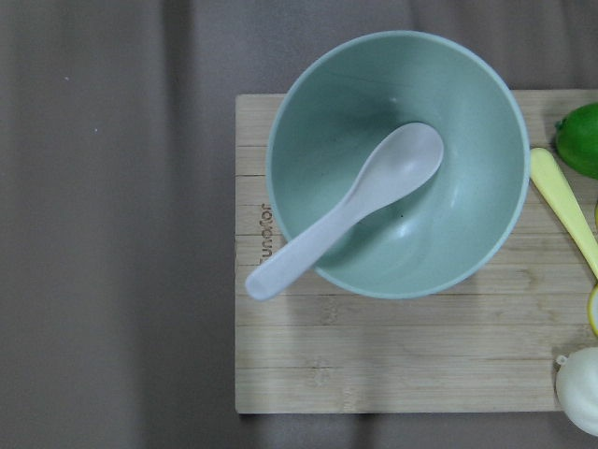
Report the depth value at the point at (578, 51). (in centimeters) Around 34.2 cm.
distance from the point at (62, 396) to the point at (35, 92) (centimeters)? Around 24.0 cm.
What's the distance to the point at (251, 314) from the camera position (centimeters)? Around 32.0 cm.
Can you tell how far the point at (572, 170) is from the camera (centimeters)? Around 32.1 cm.
